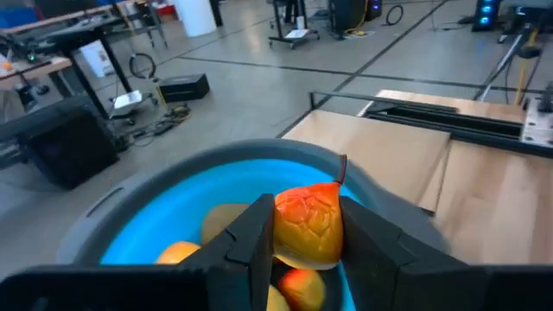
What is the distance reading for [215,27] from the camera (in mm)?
5181

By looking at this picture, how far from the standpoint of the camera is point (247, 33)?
5.07 m

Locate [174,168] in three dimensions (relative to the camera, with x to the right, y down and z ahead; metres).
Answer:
(-0.090, 0.009, 0.239)

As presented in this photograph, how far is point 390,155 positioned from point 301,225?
272 millimetres

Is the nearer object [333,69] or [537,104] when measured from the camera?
[537,104]

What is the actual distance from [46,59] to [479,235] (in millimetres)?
3336

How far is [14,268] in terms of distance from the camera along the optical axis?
1.64 m

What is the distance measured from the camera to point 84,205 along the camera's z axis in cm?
201.3

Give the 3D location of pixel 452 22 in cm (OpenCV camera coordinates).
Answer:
(231.0, -181.3, 368.8)

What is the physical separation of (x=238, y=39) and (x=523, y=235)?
16.814 feet

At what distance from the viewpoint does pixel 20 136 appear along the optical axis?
6.610 ft

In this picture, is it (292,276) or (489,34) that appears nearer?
(292,276)

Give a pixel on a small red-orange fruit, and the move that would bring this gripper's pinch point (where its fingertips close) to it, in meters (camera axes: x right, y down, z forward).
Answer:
[307, 226], offset (-0.001, 0.003, -0.022)

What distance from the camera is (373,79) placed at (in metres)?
2.80

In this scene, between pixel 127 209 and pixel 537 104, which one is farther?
pixel 537 104

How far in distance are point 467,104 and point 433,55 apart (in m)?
2.81

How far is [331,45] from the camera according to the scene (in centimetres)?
381.8

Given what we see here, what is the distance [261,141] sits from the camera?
24.4 cm
